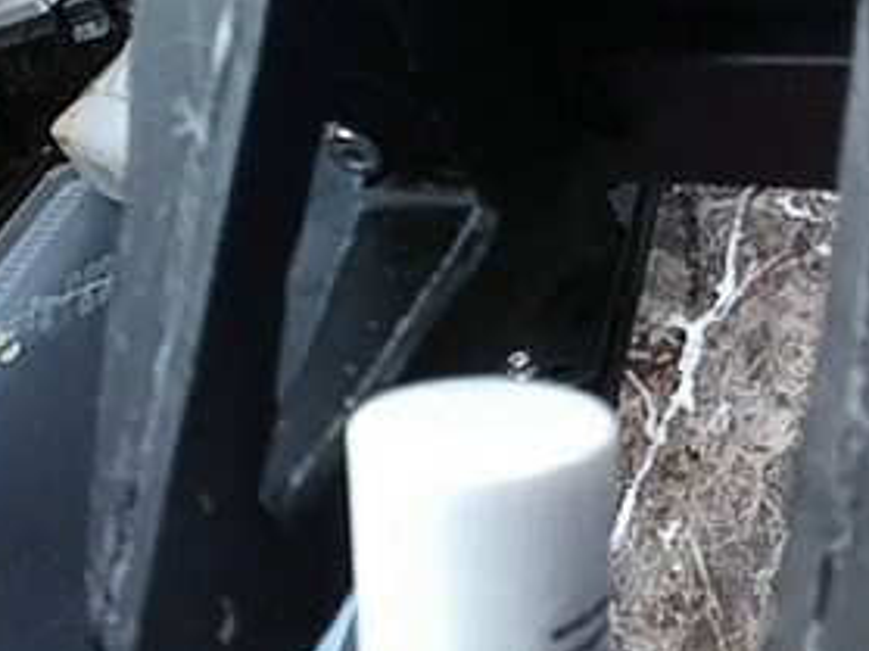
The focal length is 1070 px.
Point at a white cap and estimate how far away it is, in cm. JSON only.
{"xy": [484, 478], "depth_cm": 5.5}
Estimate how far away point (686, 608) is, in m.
0.380
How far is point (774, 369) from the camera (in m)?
0.454
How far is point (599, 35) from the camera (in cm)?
10.8
